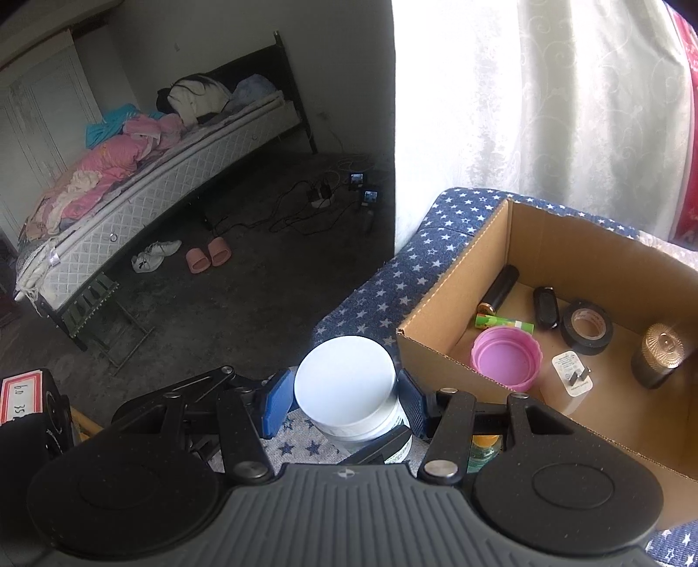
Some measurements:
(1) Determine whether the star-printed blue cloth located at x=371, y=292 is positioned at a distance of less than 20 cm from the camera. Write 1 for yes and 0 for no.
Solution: 0
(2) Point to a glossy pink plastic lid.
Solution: x=506, y=356
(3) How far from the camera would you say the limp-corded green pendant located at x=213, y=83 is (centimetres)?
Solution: Not in the image.
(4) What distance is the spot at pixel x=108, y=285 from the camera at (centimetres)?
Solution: 107.5 cm.
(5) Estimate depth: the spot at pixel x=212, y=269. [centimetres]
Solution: 147.3 cm.
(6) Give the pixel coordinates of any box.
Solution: x=441, y=301
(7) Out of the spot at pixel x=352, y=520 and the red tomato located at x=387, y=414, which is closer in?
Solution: Not found.
